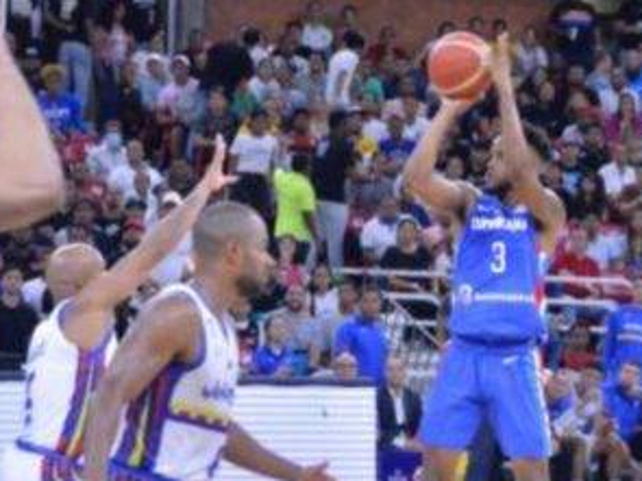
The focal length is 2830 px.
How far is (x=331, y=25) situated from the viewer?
31.9 meters

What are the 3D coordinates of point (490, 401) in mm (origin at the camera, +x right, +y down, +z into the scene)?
(763, 725, 12702)

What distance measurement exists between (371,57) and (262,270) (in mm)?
21602

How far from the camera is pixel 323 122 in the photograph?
27.0 metres

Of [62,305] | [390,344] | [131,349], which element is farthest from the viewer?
[390,344]

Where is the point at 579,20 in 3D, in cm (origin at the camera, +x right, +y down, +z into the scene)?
(289, -246, 3158)

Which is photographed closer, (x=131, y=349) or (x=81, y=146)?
(x=131, y=349)

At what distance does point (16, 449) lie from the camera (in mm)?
11320

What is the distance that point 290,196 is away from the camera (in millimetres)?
25252

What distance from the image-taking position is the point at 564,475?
76.2ft

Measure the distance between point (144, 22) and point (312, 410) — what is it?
28.2ft

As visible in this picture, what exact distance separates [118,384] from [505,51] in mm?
4507

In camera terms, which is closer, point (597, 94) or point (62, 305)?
point (62, 305)

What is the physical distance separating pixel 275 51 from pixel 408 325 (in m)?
5.24

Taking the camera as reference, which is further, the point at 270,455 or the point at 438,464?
the point at 438,464

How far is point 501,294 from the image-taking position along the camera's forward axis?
41.9ft

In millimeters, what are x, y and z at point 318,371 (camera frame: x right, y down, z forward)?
(-18, 1059, 22962)

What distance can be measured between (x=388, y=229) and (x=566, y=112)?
174 inches

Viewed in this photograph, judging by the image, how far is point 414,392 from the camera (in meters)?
23.4

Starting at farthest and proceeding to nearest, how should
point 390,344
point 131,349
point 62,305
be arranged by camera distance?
point 390,344, point 62,305, point 131,349

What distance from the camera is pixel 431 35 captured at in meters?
33.3

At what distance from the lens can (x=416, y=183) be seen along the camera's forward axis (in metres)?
12.6

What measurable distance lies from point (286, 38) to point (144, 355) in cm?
2051
